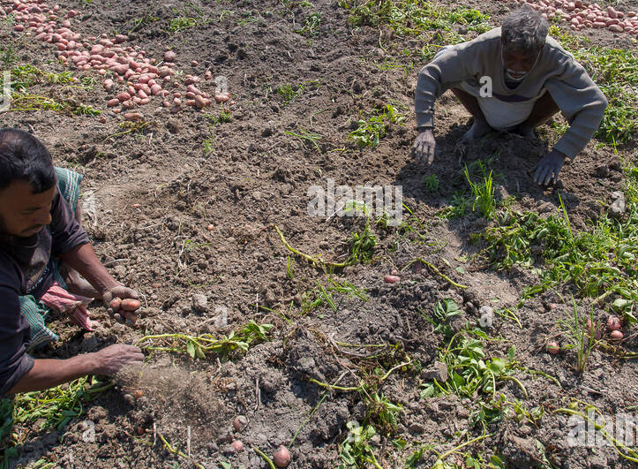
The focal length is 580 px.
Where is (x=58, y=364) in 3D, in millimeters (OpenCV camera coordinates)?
(-1172, 590, 2714)

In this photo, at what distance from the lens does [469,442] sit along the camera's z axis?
2.67 metres

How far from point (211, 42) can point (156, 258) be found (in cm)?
276

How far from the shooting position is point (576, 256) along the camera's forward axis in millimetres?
3419

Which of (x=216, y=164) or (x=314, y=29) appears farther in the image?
(x=314, y=29)

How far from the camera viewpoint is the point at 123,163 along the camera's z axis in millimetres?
4485

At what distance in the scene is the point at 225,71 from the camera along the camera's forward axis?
532cm

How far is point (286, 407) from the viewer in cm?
290

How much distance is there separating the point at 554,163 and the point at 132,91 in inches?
139

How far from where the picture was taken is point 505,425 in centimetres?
270

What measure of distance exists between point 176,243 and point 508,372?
86.0 inches

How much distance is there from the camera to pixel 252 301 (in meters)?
3.43

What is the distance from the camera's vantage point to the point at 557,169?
3.79 metres

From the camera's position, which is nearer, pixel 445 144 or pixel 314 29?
pixel 445 144

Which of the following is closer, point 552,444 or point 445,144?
point 552,444

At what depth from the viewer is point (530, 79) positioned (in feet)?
12.4

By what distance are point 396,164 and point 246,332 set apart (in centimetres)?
171

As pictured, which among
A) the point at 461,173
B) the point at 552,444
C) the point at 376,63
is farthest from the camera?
the point at 376,63

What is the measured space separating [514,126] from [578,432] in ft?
7.66

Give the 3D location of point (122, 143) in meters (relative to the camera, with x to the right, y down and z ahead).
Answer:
(-1.52, -0.71, 4.67)

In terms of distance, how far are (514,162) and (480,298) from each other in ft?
4.17

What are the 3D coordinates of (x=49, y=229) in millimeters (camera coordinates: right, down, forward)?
(-1390, -25, 3128)

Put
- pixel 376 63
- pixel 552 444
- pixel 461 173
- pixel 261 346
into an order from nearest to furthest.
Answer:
pixel 552 444 → pixel 261 346 → pixel 461 173 → pixel 376 63
